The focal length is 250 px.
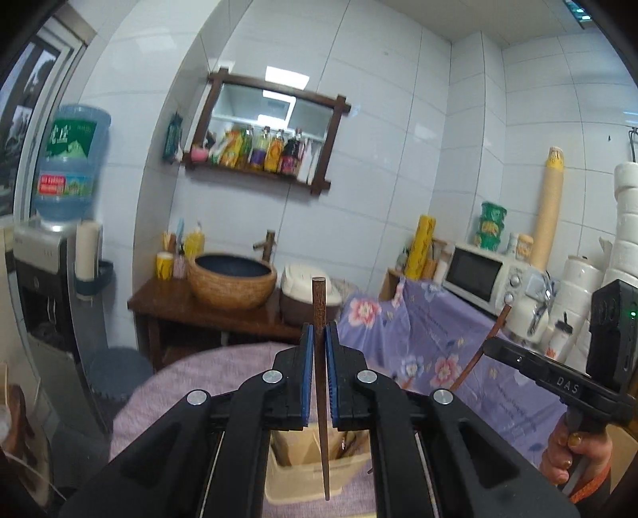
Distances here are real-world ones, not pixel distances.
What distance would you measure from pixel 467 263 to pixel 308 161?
90.6cm

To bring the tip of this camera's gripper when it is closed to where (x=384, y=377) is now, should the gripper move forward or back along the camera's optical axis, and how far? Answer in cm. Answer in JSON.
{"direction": "back", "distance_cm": 5.2}

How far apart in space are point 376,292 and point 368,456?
4.242 feet

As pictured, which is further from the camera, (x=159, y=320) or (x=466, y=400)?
(x=159, y=320)

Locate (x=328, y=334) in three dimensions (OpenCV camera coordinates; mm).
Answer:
(4, 31, 110)

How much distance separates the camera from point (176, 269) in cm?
100.7

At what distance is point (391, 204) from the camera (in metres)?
1.371

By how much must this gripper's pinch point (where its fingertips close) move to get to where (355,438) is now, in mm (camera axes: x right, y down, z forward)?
(52, 217, 164)

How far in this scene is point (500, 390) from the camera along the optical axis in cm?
58.4

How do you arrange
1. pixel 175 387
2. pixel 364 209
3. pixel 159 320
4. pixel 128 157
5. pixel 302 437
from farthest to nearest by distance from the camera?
pixel 364 209, pixel 159 320, pixel 128 157, pixel 175 387, pixel 302 437

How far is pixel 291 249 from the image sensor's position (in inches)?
50.71

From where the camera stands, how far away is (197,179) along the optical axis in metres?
1.055

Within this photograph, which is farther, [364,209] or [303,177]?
[364,209]

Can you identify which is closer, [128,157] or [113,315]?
[128,157]

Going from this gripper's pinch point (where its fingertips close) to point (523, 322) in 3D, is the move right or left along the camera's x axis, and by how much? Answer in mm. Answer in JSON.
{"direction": "right", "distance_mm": 694}

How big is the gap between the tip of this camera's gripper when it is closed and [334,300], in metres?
0.774

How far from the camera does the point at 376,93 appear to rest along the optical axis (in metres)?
1.152

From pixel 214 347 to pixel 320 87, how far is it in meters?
1.444

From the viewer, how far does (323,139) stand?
1.155 meters

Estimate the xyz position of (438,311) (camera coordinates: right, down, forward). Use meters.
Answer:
(0.543, 0.202, 1.013)

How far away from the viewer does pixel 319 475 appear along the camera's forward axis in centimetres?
23.6

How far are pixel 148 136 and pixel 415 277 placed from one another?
1.409m

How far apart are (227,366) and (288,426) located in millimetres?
594

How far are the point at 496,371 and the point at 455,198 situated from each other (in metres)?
0.987

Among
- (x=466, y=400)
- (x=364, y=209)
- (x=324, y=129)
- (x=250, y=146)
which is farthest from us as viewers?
(x=364, y=209)

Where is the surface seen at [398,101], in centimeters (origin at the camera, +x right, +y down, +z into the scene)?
(48.2, -102.1, 119.6)

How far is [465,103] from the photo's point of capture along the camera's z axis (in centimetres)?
110.6
